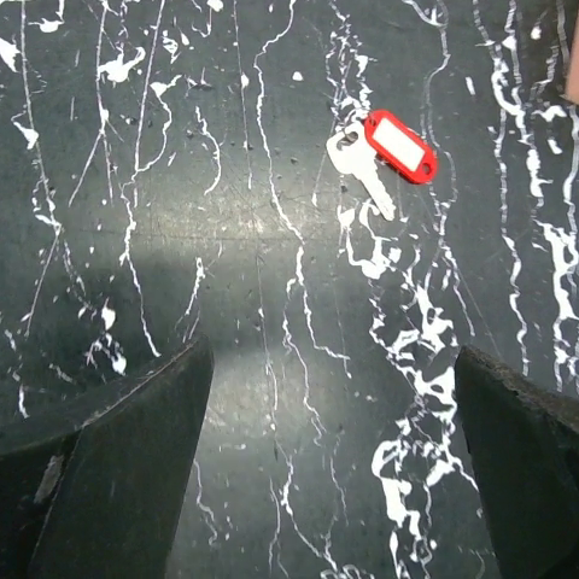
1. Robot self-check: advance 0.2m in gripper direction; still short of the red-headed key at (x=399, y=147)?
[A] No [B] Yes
A
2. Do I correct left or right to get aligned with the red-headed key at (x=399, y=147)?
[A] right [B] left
A
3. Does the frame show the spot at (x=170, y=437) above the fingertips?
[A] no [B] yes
A
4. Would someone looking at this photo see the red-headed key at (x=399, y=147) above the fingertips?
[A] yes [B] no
A
